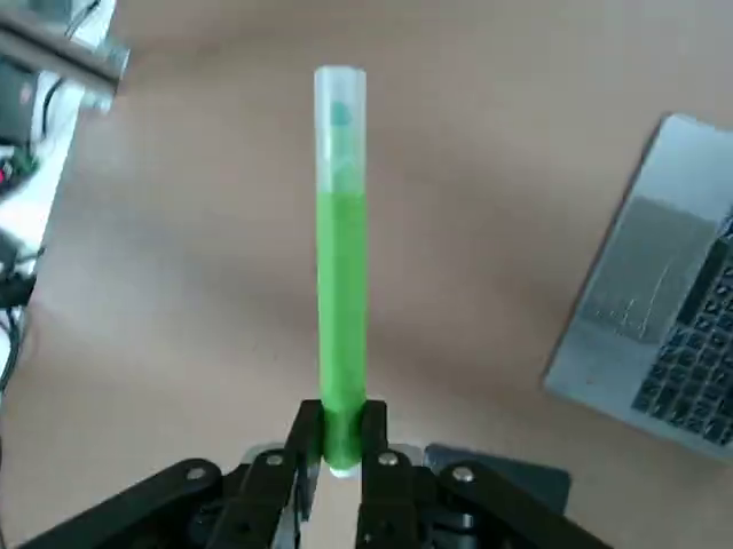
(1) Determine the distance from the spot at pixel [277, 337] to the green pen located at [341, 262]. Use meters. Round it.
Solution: 0.40 meters
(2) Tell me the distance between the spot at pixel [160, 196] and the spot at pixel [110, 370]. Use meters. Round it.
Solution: 0.23 meters
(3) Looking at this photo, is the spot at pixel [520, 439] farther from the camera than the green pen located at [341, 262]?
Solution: yep
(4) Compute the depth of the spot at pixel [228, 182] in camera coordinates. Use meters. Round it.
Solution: 0.50 meters
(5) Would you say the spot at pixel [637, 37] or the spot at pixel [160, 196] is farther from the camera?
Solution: the spot at pixel [160, 196]
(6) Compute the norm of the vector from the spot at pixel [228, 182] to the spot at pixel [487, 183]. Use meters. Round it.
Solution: 0.29 meters
